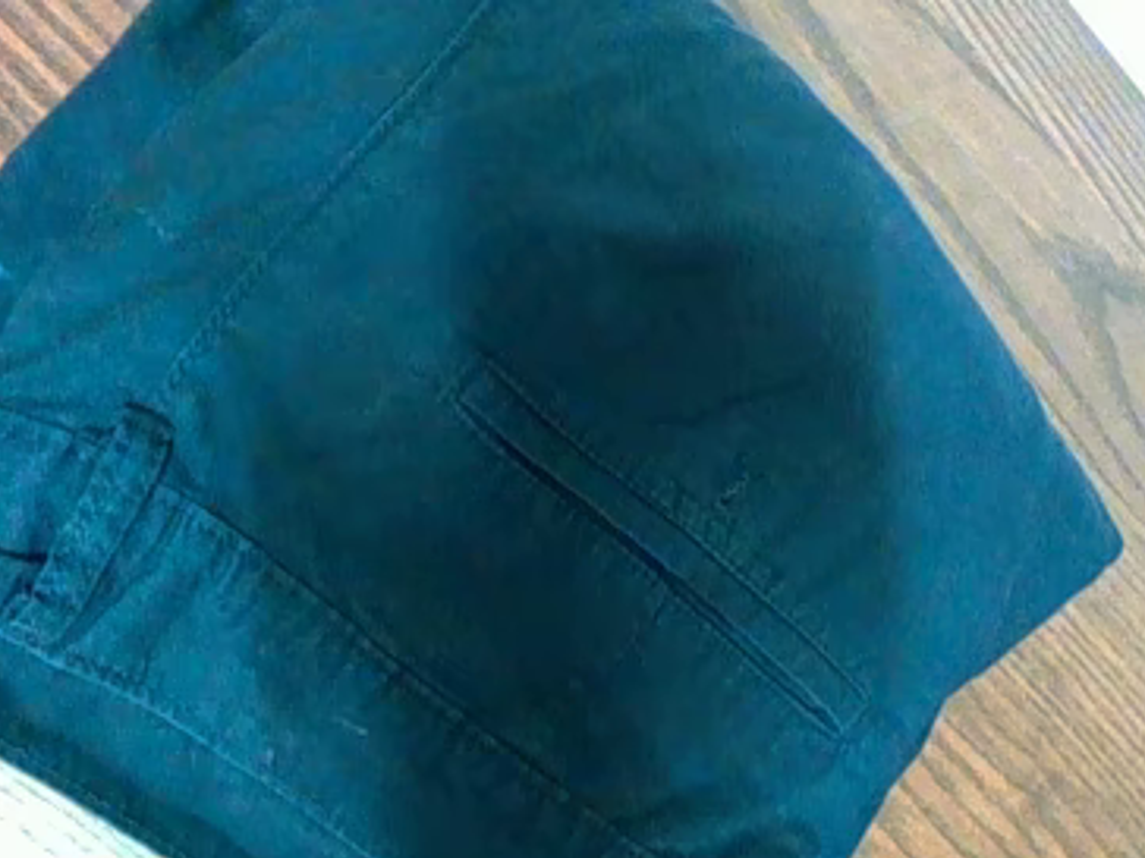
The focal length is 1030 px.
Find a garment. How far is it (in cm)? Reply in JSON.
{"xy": [441, 454], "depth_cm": 23.2}
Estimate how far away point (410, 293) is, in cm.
22.9
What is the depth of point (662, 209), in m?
0.257
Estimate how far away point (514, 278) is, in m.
0.239
